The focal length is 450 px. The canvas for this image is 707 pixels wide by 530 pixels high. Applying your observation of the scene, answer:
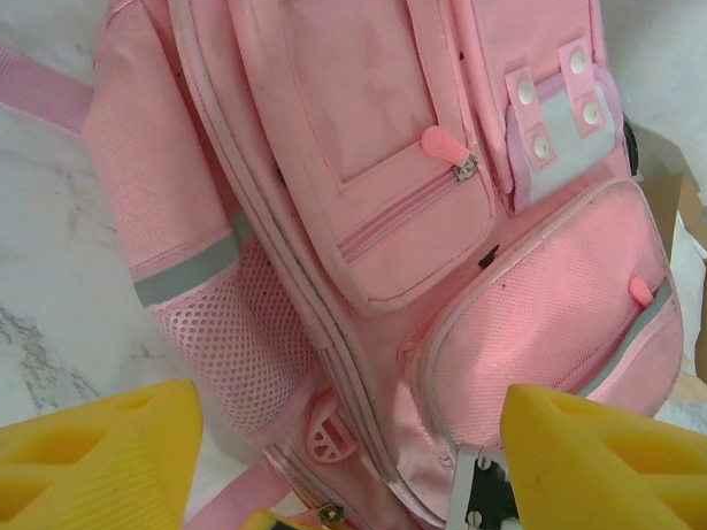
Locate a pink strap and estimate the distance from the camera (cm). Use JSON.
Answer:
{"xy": [28, 84], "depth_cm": 18.4}

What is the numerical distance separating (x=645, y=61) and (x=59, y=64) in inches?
21.62

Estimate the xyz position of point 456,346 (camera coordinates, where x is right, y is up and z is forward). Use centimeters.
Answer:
(5.1, -4.0, 22.1)

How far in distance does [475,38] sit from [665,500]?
0.240 meters

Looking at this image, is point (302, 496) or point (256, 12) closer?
point (256, 12)

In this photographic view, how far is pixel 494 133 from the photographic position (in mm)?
248

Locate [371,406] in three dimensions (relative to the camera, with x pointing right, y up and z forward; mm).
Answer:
(9, -66, 210)

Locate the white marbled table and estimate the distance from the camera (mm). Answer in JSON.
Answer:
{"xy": [39, 256], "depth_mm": 184}

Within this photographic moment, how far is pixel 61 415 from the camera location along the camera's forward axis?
74 millimetres

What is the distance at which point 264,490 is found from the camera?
0.752 ft

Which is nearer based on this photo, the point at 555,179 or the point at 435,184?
the point at 435,184

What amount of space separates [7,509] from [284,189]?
0.143m

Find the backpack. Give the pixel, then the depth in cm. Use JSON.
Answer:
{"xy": [384, 222], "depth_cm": 20.8}

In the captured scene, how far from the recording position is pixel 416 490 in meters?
0.228

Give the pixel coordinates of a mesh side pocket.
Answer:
(240, 348)

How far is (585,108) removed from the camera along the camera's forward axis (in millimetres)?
294

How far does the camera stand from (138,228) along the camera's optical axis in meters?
0.164

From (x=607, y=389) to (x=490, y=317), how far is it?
10.3 centimetres

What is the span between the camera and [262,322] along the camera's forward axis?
0.619 ft

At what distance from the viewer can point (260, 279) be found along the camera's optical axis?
18.9 centimetres

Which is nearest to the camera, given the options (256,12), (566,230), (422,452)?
(256,12)
